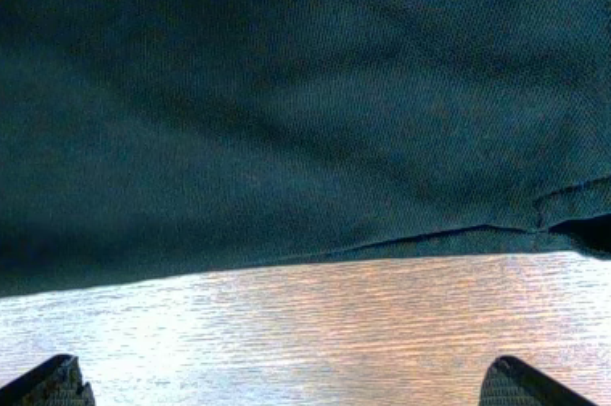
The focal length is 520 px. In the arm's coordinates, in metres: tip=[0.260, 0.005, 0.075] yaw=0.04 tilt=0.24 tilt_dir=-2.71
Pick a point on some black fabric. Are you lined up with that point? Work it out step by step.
Black fabric: pixel (121, 95)
Going straight down, the gripper lands at: (343, 175)
Error right in the picture ≈ -0.074 m
Error up in the picture ≈ 0.020 m
Picture right, in the arm's axes = (cos(yaw), sin(yaw)) = (cos(0.04), sin(0.04)) = (0.999, 0.040)
Picture up, in the arm's axes = (-sin(yaw), cos(yaw)) = (-0.040, 0.999)
Move = error right × picture right + error up × picture up = -0.074 × (0.999, 0.040) + 0.020 × (-0.040, 0.999) = (-0.075, 0.017) m
Target = tip + move = (0.260, 0.005) + (-0.075, 0.017) = (0.185, 0.022) m
Distance to move = √((-0.075)² + 0.017²) = 0.077 m
Lined up (within 0.02 m)? 0.077 ≥ 0.02, so no
